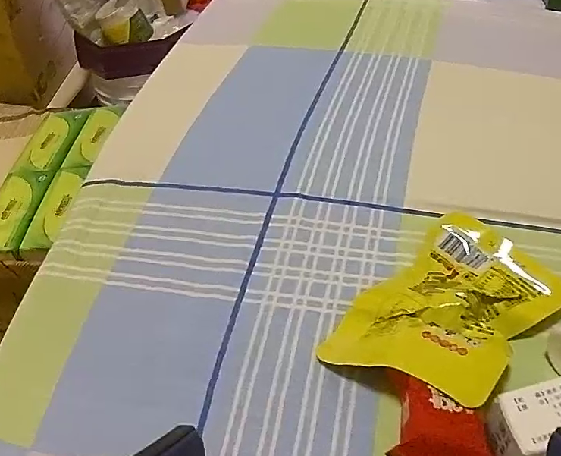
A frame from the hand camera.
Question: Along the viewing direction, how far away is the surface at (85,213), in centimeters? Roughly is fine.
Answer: The camera is 32 cm from the surface at (85,213).

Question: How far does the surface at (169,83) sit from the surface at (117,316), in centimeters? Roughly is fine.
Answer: It comes to 21 cm.

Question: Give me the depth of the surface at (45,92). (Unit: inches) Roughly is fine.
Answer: Depth: 40 in.

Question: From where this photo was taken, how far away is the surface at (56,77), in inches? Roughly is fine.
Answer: It's roughly 42 in from the lens.

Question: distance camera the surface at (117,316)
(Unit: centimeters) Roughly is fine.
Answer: It's 27 cm away.

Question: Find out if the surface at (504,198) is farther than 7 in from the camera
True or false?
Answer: True

